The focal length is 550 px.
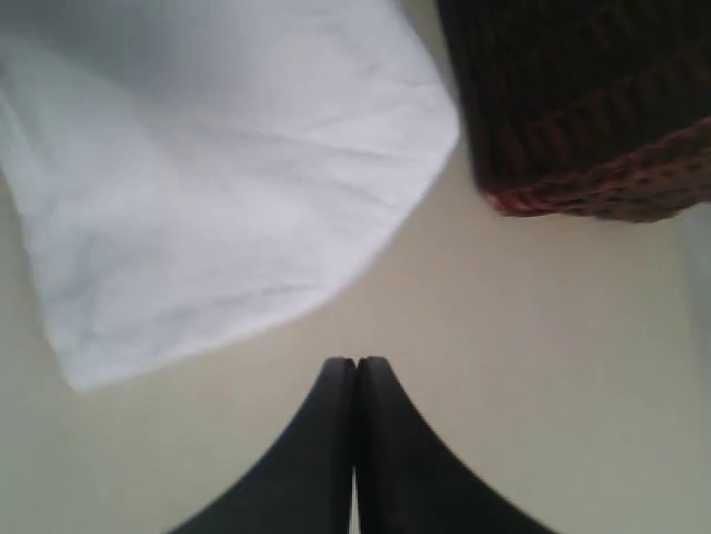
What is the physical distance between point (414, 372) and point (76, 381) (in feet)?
0.580

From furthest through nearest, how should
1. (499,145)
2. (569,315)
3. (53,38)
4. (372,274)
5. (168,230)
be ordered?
(569,315), (499,145), (372,274), (168,230), (53,38)

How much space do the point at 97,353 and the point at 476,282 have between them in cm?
23.8

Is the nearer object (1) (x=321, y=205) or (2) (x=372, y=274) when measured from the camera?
(1) (x=321, y=205)

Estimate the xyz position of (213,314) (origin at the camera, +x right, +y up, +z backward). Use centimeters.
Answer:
(-6.0, -3.0, -23.6)

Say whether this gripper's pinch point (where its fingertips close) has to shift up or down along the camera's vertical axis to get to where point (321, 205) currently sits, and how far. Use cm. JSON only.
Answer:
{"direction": "up", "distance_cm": 4.9}

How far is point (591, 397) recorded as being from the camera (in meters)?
0.422

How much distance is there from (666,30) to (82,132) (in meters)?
0.272

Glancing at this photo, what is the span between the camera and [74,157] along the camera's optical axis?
203 mm

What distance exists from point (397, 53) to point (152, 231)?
0.122 m

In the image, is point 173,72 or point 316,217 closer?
point 173,72

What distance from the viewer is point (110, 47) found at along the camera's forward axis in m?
0.186

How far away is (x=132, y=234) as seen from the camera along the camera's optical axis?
8.61 inches

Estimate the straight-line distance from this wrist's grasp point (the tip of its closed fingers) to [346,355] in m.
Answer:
0.174

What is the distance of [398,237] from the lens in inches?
13.30

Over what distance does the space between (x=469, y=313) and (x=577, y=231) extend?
16.2cm

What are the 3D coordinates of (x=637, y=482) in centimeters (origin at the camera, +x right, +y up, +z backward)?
(22.4, -18.7, -43.7)

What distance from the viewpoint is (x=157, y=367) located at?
0.234 m

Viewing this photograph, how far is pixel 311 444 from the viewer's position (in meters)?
0.081

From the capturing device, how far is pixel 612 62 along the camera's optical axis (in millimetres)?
301

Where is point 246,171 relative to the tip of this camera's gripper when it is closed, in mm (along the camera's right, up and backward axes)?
(-41, 60, -93)

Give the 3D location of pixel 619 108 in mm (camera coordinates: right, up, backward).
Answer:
(145, 75, -302)

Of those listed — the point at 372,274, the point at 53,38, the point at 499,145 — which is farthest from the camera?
the point at 499,145

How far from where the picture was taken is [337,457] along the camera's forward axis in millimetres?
79

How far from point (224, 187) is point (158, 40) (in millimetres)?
56

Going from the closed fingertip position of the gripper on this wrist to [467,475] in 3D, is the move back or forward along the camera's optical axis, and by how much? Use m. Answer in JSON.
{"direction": "back", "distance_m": 0.046}

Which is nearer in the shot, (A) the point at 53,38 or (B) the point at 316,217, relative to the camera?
(A) the point at 53,38
